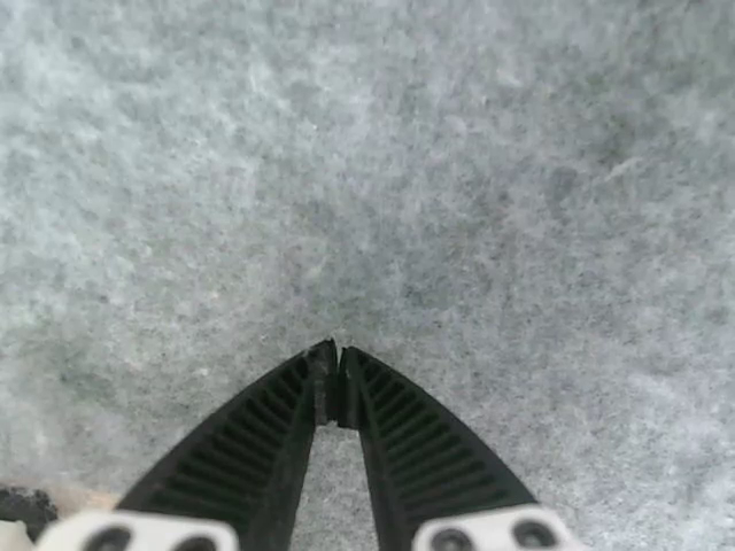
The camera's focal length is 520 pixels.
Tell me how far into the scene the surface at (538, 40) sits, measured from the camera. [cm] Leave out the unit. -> 10.6
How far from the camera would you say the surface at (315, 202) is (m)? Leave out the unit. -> 0.114
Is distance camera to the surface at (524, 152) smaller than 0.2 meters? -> yes
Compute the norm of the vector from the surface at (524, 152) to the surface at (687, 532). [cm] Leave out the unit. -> 12.7
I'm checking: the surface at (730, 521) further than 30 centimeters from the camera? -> no
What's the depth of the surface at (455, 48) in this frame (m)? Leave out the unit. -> 0.105
